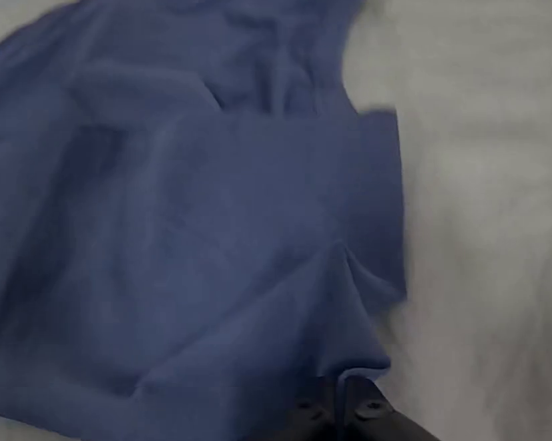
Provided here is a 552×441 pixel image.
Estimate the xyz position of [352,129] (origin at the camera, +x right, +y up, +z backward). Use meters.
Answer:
(0.033, 0.041, -0.163)

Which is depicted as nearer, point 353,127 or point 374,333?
point 374,333

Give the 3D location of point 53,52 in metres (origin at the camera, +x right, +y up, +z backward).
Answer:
(-0.203, 0.144, -0.283)

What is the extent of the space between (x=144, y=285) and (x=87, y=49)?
0.221 meters

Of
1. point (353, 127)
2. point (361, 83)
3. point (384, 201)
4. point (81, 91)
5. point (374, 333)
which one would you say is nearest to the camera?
point (374, 333)

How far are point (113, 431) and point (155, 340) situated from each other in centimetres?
4.1

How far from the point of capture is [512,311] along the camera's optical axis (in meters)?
0.108

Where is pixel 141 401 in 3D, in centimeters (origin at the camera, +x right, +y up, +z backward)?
(-5.2, -6.6, -12.7)

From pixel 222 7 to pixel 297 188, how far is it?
18.7 centimetres

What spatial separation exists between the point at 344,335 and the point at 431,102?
124 mm

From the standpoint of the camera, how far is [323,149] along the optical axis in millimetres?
159

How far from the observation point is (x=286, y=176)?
0.155 meters

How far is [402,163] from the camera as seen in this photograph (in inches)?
6.09

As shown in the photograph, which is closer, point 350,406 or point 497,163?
point 350,406

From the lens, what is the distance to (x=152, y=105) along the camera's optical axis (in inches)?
8.03

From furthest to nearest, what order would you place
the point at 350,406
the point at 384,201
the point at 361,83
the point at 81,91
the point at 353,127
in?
the point at 81,91 > the point at 361,83 > the point at 353,127 > the point at 384,201 > the point at 350,406

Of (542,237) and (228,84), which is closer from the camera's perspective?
(542,237)

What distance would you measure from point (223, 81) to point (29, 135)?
138 millimetres

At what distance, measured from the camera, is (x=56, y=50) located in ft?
0.928

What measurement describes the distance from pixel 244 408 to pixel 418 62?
0.191 m

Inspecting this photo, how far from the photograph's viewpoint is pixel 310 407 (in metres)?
0.088

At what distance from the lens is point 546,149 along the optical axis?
0.455ft

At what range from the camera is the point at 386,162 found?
5.93 inches
